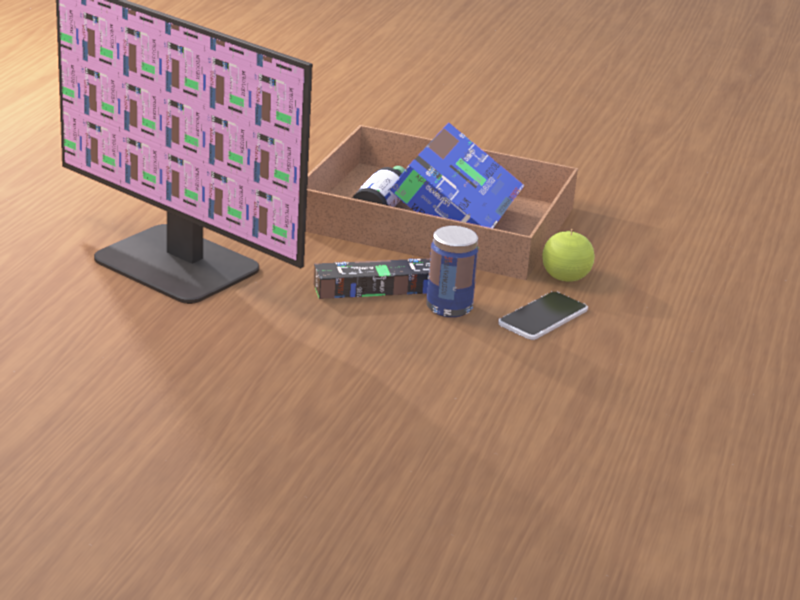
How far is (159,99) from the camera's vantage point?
2.36 m

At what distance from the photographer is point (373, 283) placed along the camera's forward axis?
241.4cm

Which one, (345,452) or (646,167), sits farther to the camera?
(646,167)

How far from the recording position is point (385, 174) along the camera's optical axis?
8.752 ft

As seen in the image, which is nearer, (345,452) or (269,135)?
(345,452)

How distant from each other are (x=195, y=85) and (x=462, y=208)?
484 mm

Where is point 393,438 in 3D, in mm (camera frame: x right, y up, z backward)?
(-9, -182, -2085)

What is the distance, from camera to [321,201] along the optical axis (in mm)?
2570

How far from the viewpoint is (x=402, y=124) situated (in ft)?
9.97

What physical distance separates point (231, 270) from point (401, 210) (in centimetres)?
29.0

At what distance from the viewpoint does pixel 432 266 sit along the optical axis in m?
2.36

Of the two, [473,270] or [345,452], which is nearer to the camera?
[345,452]

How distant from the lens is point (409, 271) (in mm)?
2428

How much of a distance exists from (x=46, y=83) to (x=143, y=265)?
2.669 feet

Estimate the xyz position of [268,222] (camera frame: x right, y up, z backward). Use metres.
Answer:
(-0.191, 0.112, -2.307)

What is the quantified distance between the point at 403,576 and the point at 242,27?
1906 mm

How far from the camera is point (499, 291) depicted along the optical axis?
2467 millimetres
